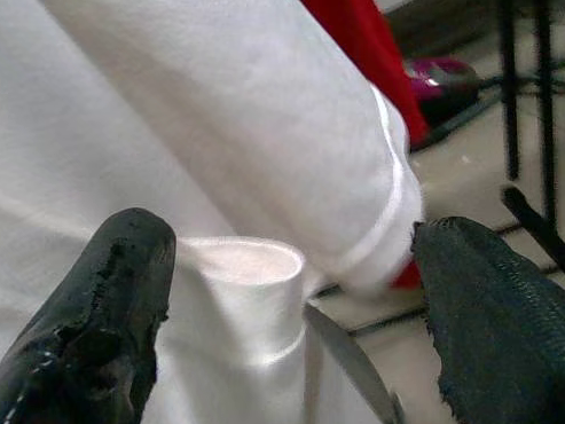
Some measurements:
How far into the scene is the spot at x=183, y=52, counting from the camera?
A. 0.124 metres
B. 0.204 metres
A.
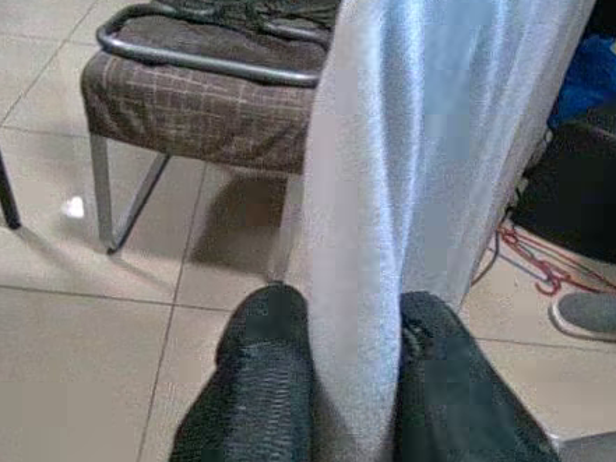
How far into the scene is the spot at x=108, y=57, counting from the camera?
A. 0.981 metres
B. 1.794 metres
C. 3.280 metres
A.
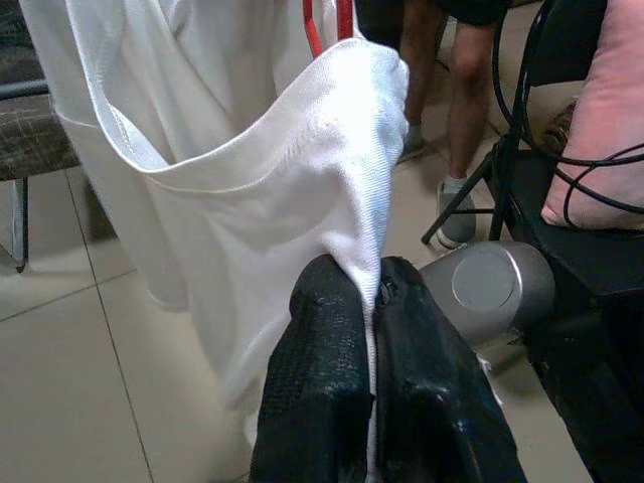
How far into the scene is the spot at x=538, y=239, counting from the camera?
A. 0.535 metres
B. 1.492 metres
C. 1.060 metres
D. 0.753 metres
D.
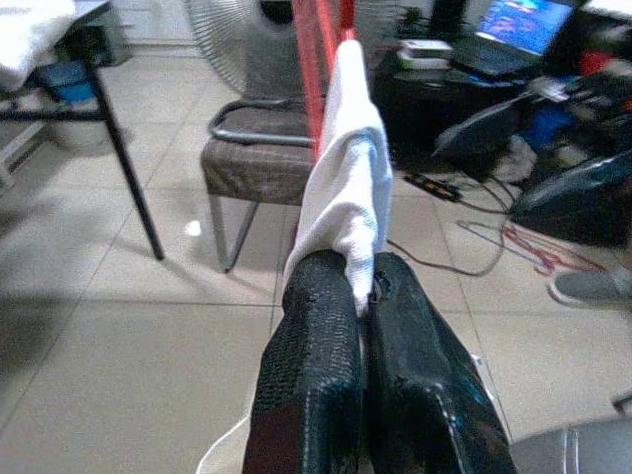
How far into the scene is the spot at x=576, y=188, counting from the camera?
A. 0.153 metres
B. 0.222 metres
B.
